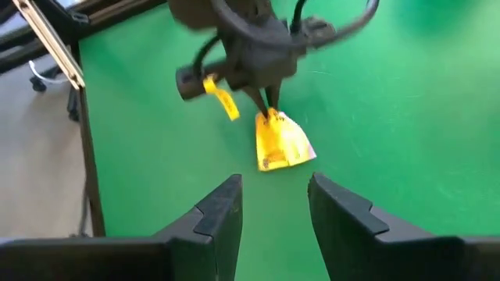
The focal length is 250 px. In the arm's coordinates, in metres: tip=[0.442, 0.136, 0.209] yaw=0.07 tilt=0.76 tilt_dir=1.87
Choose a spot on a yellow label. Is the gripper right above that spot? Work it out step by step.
Yellow label: at (211, 84)
Where the gripper would land: (300, 220)
Error right in the image ≈ -0.079 m
Error up in the image ≈ 0.127 m
Image right, in the arm's axes = (cos(yaw), sin(yaw)) = (cos(0.07), sin(0.07)) = (0.998, 0.070)
Image up, in the arm's axes = (-sin(yaw), cos(yaw)) = (-0.070, 0.998)
Move = error right · image right + error up · image up = -0.079 · (0.998, 0.070) + 0.127 · (-0.070, 0.998) = (-0.088, 0.121) m
Goal = tip + move = (0.442, 0.136) + (-0.088, 0.121) = (0.354, 0.257) m
Distance to move = √((-0.088)² + 0.121²) = 0.150 m
Lined up (within 0.02 m)? 0.150 ≥ 0.02, so no
